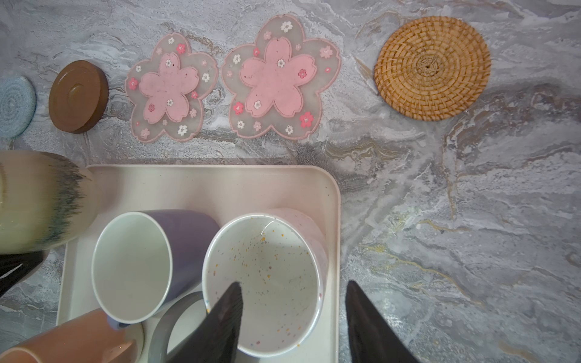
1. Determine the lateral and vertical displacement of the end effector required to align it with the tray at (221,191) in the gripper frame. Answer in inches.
left by 3.4, down by 1.7
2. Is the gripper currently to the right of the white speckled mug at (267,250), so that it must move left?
yes
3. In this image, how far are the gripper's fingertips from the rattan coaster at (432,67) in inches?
9.9
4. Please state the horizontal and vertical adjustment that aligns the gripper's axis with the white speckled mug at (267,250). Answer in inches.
left by 1.0, down by 3.4
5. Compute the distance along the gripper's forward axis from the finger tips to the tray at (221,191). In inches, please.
6.4
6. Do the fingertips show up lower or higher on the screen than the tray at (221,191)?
lower
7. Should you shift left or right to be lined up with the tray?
left
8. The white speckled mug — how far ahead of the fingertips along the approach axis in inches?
4.3
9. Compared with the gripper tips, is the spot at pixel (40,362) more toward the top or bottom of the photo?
bottom
